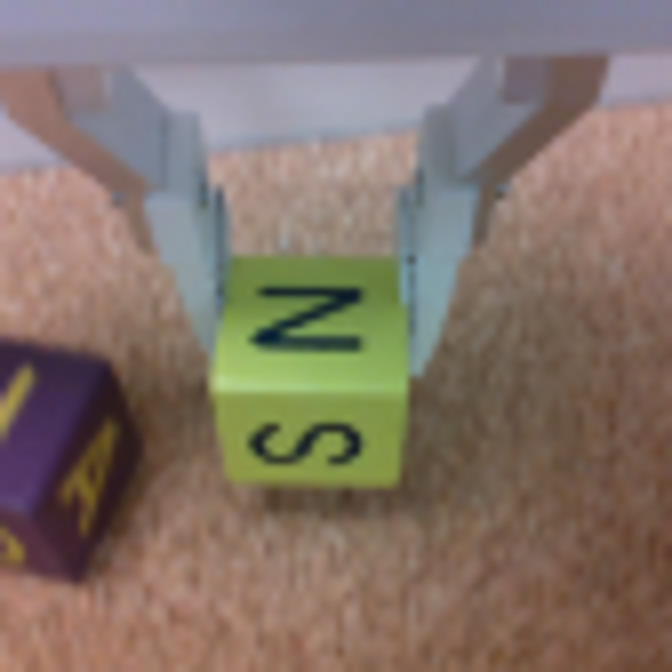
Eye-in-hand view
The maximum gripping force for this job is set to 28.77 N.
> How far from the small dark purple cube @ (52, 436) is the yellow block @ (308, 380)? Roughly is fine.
47 millimetres
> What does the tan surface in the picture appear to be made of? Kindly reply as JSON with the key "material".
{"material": "carpet-like textile fibre"}
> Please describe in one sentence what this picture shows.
The picture shows two gripper fingers on either side of a yellow-green block marked with dark letters, with a dark purple block bearing yellow markings to the left on a tan, textured surface.
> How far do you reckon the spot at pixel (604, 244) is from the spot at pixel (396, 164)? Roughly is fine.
63 millimetres
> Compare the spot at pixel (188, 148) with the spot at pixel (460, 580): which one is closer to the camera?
the spot at pixel (188, 148)
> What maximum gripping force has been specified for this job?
28.77 N
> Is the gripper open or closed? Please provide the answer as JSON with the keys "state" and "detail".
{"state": "partly open", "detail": "the fingers are apart, with a block between them"}
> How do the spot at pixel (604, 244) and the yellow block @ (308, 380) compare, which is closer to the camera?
the yellow block @ (308, 380)
